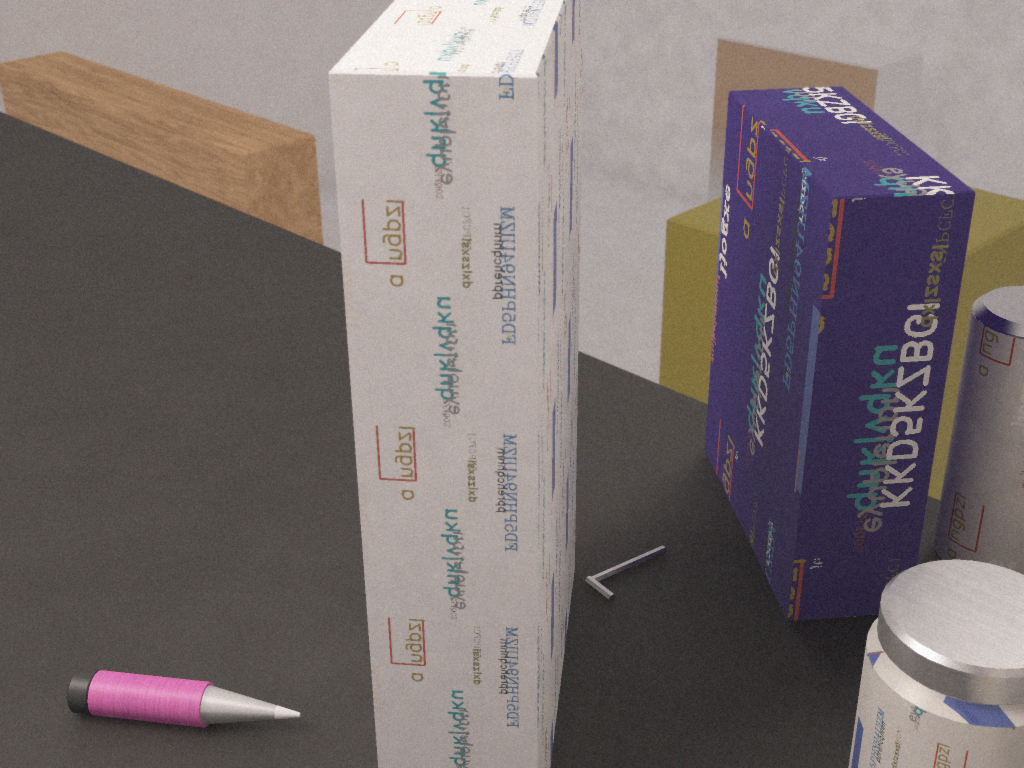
- Is the spot at column 956, row 343 set back farther from the camera than the spot at column 966, row 101?
- no
- Depth of the box located at column 830, row 341 from the viewer?
- 542 millimeters
- Judging by depth only, is the marker located at column 164, row 700 nearer to the viewer than the hex key located at column 619, row 569?
- yes
- For this image, determine the depth of the spot at column 287, row 224.
- 2301 millimeters
- How far from the marker located at column 164, row 700 is the spot at column 891, row 493?
- 317 millimeters
